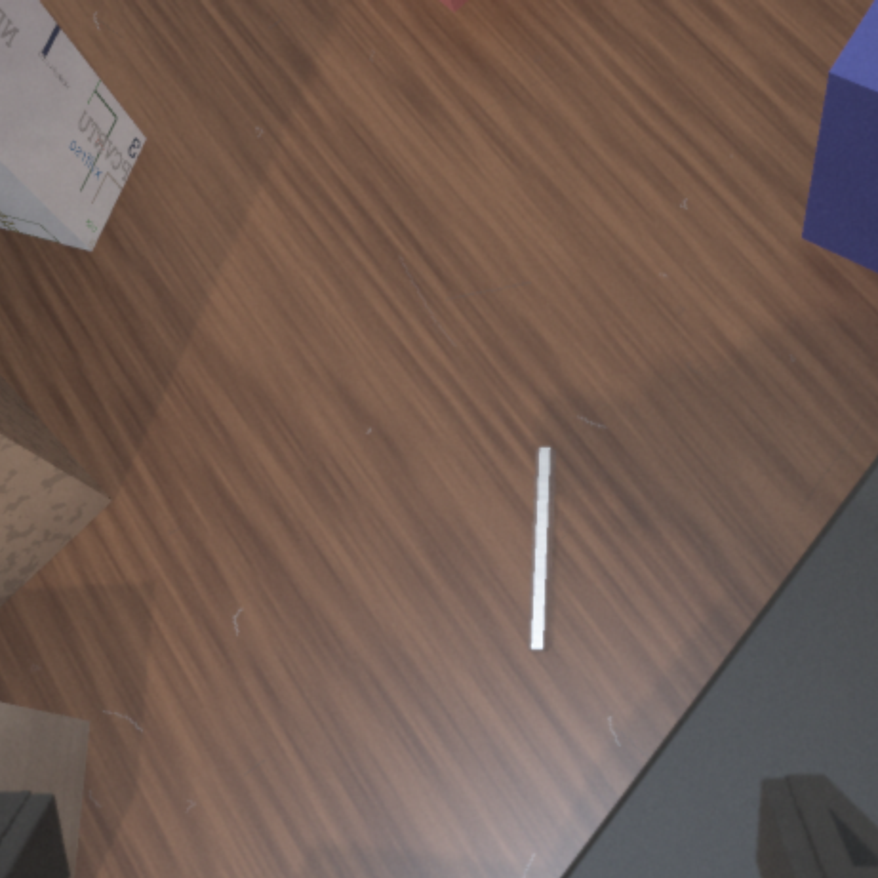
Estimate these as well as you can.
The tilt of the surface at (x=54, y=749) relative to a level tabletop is 90 deg.
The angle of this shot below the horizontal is 67 deg.
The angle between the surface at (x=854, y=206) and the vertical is 0 deg.
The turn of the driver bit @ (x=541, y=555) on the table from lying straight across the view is 86 deg.
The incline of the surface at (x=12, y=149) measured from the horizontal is 90 deg.
